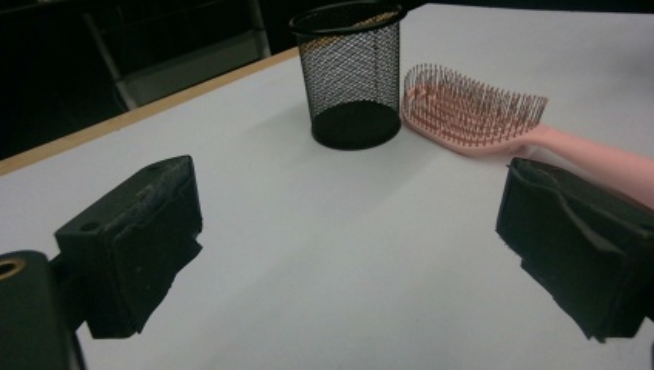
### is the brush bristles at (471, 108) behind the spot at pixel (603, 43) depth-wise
no

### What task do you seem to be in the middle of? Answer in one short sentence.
I seem to be reaching toward items on a table with my gripper open, perhaps to pick one up.

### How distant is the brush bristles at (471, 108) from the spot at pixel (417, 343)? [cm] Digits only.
21.0

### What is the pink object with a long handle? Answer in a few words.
A hairbrush

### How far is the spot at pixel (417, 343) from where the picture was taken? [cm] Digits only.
15.3

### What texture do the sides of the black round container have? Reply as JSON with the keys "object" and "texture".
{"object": "black round container", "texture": "mesh"}

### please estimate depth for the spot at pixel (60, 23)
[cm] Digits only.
124.7

